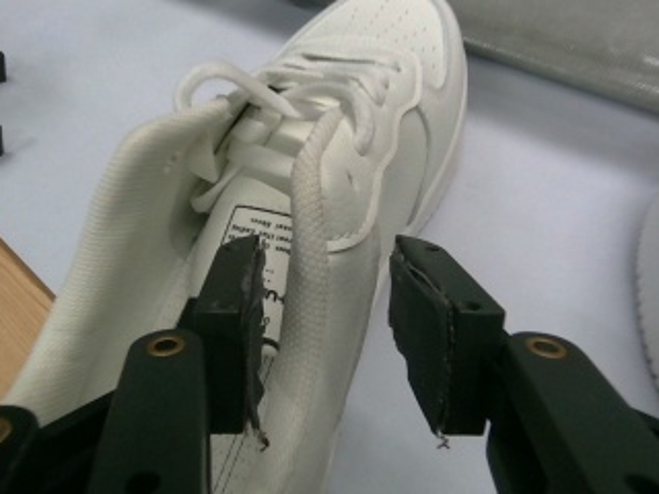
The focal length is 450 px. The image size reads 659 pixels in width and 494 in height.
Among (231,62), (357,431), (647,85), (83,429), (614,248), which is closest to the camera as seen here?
(83,429)

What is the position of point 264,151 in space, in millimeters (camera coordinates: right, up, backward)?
(-22, 32, -149)

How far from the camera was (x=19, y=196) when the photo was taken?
0.807 ft

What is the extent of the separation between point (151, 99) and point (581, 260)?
25.4 cm

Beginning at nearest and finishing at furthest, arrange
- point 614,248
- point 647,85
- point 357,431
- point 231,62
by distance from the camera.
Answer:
1. point 357,431
2. point 614,248
3. point 647,85
4. point 231,62

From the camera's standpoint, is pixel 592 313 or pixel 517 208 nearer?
pixel 592 313

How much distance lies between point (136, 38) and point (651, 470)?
1.187 feet

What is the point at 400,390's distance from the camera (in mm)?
175

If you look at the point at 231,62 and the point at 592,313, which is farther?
the point at 231,62

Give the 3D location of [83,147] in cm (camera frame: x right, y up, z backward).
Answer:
(-15.1, 6.1, -26.1)

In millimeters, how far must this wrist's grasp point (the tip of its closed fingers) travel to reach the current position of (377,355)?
81

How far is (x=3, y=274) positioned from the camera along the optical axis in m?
0.242

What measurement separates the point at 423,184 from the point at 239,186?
0.072 m

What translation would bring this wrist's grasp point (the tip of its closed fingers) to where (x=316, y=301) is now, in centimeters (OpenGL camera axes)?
(-0.2, -0.8, -0.5)

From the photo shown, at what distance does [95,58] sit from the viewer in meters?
0.307

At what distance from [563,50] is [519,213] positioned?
0.369 ft

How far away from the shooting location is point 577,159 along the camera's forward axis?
0.223 metres

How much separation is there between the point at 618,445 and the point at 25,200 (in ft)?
0.940

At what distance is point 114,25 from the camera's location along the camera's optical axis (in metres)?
0.326

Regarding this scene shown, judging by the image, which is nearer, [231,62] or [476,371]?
[476,371]

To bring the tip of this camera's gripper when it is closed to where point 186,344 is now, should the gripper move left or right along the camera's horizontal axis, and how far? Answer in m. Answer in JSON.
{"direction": "left", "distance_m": 0.021}

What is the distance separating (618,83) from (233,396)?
0.833 ft

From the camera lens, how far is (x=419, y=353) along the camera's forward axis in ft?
0.284

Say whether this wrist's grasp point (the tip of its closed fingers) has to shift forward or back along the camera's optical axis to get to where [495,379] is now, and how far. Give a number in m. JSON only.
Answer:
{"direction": "back", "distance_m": 0.039}

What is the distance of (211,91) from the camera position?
0.905 ft

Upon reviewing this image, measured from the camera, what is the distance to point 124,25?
32.4 centimetres

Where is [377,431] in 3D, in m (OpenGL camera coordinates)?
(0.018, -0.068, -0.168)
